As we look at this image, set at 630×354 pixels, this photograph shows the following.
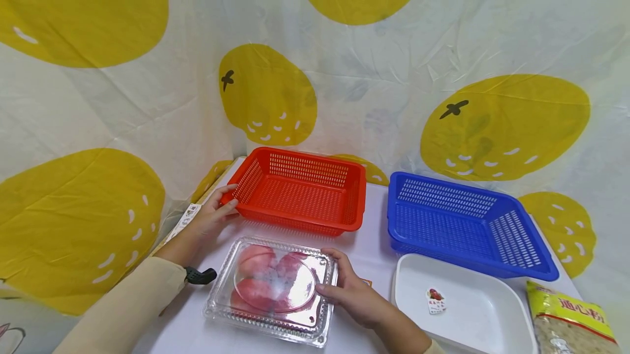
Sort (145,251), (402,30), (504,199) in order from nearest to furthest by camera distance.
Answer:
(402,30)
(145,251)
(504,199)

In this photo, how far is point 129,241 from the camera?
1.587ft

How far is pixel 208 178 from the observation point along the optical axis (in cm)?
70.3

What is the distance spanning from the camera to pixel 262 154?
72.8cm

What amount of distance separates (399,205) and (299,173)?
33.1cm

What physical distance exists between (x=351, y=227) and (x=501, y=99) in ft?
1.517

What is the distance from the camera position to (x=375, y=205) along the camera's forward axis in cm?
70.6

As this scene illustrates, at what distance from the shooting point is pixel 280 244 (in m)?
0.467

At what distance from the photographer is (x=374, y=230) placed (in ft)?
2.104

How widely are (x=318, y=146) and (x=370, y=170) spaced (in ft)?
0.621

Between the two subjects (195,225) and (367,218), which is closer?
(195,225)

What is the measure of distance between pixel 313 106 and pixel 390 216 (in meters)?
0.377

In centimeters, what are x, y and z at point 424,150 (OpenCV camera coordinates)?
(32.0, -7.9, 64.5)

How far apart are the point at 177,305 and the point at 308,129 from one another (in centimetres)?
56.8

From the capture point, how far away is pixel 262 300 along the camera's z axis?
419 millimetres

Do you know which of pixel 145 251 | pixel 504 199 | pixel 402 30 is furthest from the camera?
pixel 504 199

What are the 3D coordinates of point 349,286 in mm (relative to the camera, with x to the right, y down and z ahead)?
(71, 216, 405)

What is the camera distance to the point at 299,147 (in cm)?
75.1

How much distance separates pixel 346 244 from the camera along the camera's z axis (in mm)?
597

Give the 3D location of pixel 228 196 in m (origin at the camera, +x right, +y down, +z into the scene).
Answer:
(-0.205, 0.058, 0.581)

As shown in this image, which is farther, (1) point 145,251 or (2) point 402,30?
(1) point 145,251

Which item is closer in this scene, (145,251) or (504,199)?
(145,251)

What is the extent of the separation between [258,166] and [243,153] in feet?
0.525
